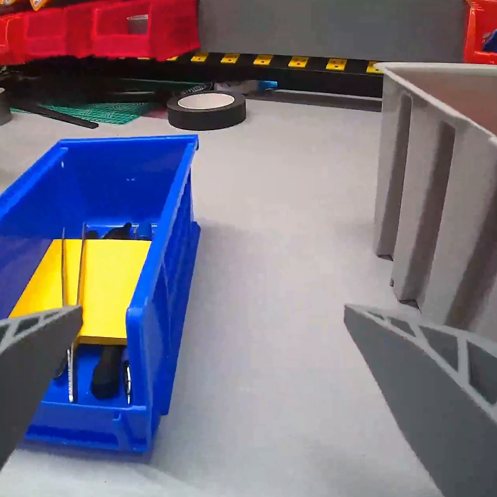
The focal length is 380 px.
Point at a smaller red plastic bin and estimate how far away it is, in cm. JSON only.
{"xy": [158, 29], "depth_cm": 48.7}
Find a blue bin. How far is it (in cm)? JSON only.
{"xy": [102, 184], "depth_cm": 29.1}
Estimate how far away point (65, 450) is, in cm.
15.8
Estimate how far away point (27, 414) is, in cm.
8.0
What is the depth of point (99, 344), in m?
0.192
